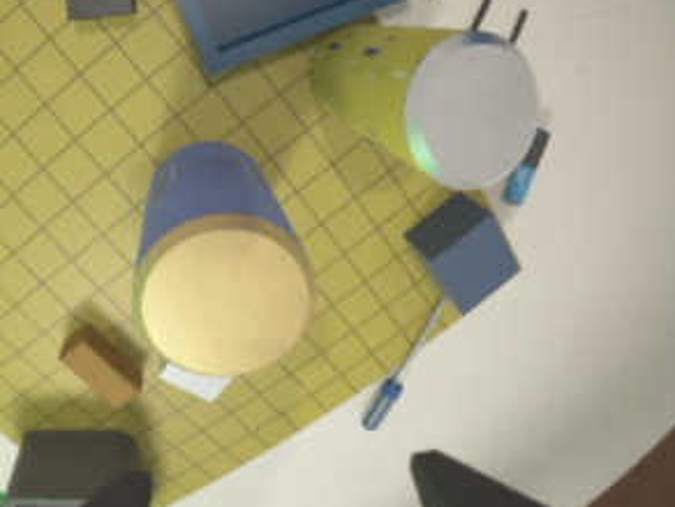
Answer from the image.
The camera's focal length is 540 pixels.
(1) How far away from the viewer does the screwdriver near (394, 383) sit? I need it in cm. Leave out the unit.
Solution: 36.8
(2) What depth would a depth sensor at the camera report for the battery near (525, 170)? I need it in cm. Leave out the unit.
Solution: 32.6
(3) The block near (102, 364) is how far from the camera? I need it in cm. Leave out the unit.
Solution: 28.8
